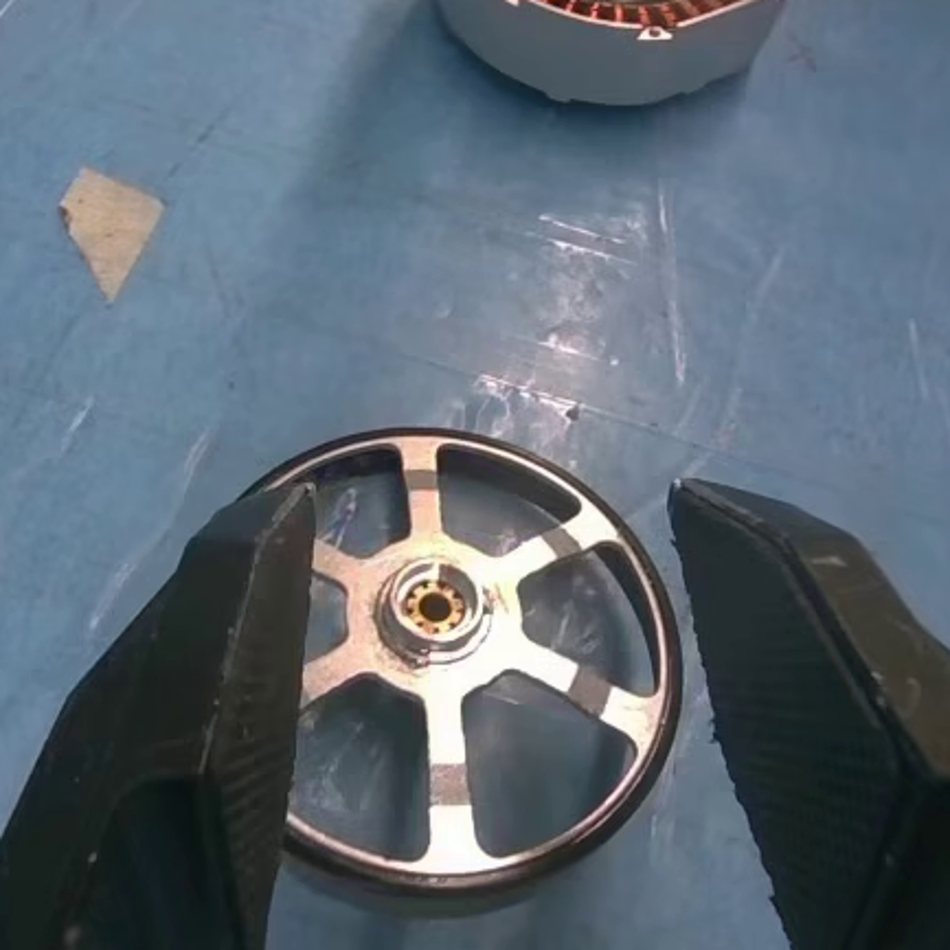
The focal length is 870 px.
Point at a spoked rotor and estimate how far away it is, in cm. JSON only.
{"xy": [459, 683], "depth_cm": 14.0}
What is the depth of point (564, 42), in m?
0.200
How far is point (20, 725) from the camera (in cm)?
16.0
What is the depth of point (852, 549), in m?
0.078
